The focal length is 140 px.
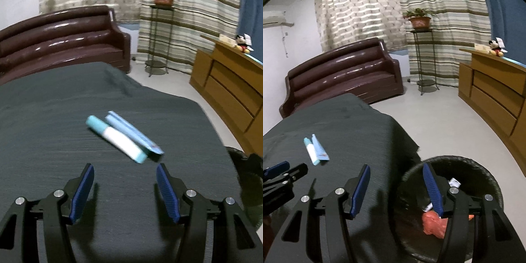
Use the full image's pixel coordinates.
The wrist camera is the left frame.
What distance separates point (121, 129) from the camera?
0.554 feet

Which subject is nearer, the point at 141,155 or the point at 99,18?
the point at 141,155

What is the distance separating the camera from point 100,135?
0.171 m

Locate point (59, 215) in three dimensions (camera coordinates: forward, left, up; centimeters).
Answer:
(5.4, 3.6, -4.3)

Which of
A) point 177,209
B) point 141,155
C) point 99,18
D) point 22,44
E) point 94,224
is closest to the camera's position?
point 177,209

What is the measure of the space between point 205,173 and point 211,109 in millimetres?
1306

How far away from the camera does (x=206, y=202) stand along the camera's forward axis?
0.071 m

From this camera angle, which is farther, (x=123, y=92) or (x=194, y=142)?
(x=123, y=92)

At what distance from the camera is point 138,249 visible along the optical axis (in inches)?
3.41

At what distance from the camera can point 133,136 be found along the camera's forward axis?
16.2cm

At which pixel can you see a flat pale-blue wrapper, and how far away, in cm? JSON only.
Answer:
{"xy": [133, 135], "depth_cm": 16.2}

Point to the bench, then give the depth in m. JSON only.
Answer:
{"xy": [35, 132], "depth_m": 0.169}

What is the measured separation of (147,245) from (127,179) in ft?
0.231

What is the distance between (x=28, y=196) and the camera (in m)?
0.106

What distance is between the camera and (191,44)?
141.6 cm

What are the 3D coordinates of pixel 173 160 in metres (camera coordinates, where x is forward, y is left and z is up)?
(0.154, -0.049, -0.034)

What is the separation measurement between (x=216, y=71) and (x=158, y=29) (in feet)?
3.200

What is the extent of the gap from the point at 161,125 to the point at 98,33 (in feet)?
6.173

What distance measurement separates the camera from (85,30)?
1405mm

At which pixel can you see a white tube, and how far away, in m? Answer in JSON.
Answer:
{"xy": [115, 141], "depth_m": 0.162}
